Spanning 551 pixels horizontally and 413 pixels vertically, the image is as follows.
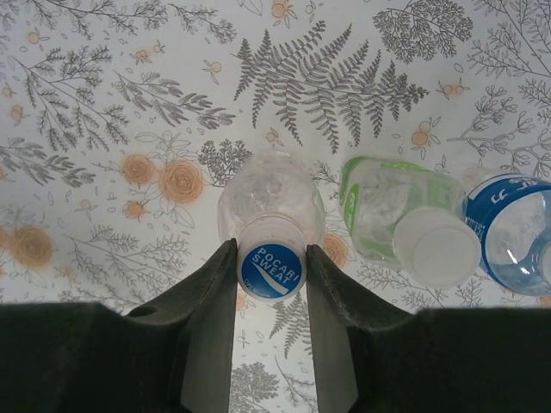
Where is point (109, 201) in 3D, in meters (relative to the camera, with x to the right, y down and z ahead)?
(-0.158, -0.003, 0.318)

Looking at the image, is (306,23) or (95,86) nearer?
(306,23)

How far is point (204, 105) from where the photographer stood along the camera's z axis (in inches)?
11.44

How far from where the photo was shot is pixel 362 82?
277mm

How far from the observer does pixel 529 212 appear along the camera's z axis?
17.8 centimetres

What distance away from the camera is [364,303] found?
0.276 feet

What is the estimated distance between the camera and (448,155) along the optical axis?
285 millimetres

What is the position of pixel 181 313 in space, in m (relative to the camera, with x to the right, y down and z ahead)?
(-0.010, 0.011, 0.034)

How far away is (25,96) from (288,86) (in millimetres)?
236

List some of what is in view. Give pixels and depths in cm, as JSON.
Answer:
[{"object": "blue-labelled bottle", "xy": [512, 228], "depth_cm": 18.1}, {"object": "green-tinted bottle", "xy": [374, 206], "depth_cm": 18.8}, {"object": "plain white cap", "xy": [435, 249], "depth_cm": 14.1}, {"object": "colourless bottle", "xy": [271, 196], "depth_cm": 17.0}, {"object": "bottle cap", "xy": [271, 270], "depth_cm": 10.7}]

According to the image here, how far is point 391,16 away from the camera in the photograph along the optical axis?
264mm

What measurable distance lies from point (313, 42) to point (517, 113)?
17.6 cm

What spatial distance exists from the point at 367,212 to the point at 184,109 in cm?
18.7

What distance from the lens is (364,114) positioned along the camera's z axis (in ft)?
0.927

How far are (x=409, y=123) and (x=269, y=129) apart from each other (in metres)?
0.118

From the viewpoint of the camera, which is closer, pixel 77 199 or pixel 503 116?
pixel 503 116

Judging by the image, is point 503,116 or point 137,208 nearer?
point 503,116

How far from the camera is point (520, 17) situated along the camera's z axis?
10.15 inches
